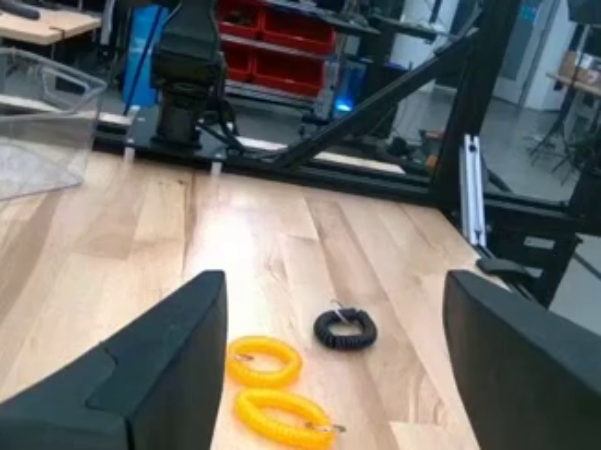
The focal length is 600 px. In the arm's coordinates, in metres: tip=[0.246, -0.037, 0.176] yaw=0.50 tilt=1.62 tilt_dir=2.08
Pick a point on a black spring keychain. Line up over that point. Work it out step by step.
Black spring keychain: pixel (343, 342)
Where the gripper would land: below the picture
Gap right in the picture ≈ 0.074 m
Gap up in the picture ≈ 0.297 m
Picture right, in the arm's axes = (cos(yaw), sin(yaw)) = (cos(0.50), sin(0.50)) = (0.878, 0.479)
Picture up, in the arm's axes = (-sin(yaw), cos(yaw)) = (-0.479, 0.878)
Move = gap right * picture right + gap up * picture up = 0.074 * (0.878, 0.479) + 0.297 * (-0.479, 0.878) = (-0.077, 0.296) m
Goal = tip + move = (0.246, -0.037) + (-0.077, 0.296) = (0.169, 0.259) m
Distance to move = sqrt((-0.077)^2 + 0.296^2) = 0.306 m
Lined up before moving (within 0.02 m)? 0.306 >= 0.02, so no
